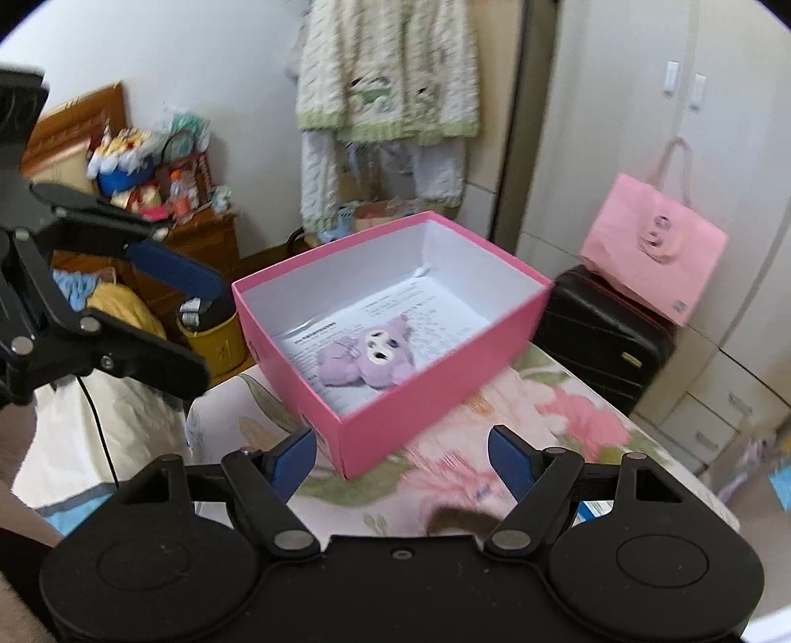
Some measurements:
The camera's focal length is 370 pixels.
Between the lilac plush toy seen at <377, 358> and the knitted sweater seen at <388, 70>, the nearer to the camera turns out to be the lilac plush toy.
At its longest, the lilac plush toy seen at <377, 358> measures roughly 4.0 in.
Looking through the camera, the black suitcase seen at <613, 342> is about 29.7 in away.
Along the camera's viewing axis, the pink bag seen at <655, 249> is 26.4 in out.
